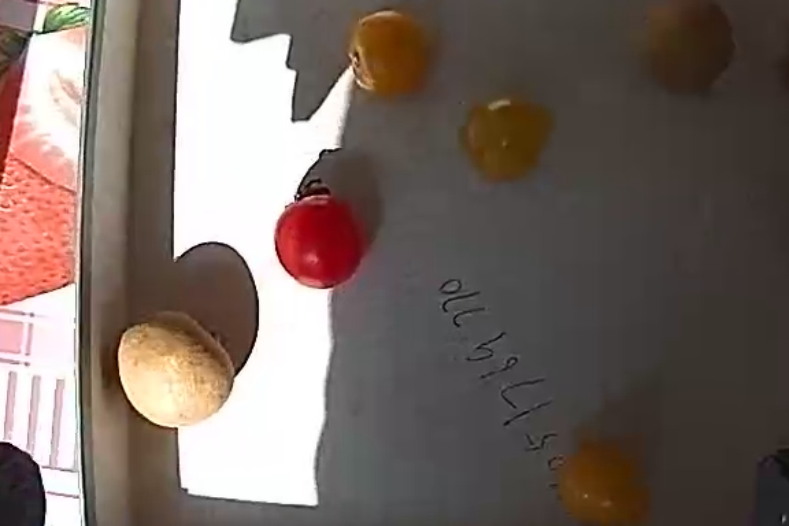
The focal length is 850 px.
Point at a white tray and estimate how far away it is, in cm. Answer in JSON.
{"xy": [363, 517], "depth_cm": 19.6}
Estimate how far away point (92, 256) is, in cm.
18.3
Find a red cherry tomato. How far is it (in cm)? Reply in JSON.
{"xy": [317, 232], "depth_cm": 19.8}
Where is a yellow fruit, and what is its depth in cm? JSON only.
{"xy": [393, 47], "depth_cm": 20.9}
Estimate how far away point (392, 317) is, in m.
0.208
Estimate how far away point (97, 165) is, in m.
0.194
